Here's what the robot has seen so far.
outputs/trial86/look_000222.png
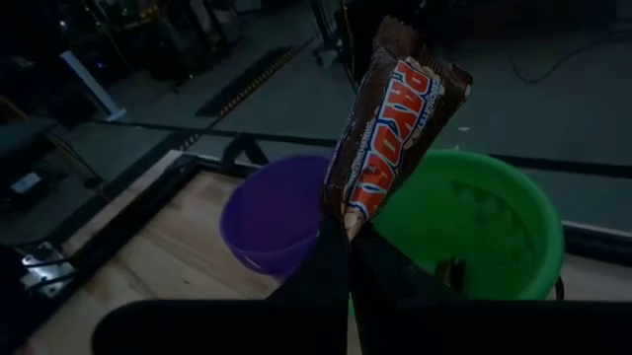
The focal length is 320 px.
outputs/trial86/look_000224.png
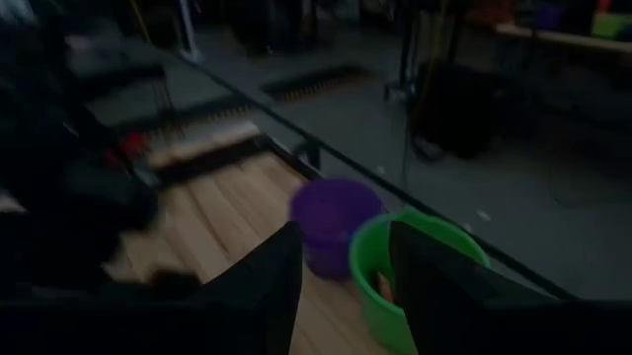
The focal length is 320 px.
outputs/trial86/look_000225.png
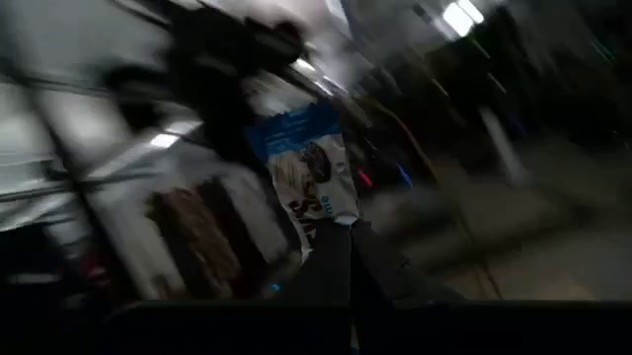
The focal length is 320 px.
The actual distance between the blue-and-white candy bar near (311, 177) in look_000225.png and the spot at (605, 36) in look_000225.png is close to 4.2 meters.
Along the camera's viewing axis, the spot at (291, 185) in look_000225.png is 0.1 meters out.
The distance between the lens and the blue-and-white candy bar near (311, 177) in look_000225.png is 0.1 meters.
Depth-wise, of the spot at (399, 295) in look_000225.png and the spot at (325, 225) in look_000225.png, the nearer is the spot at (399, 295) in look_000225.png.
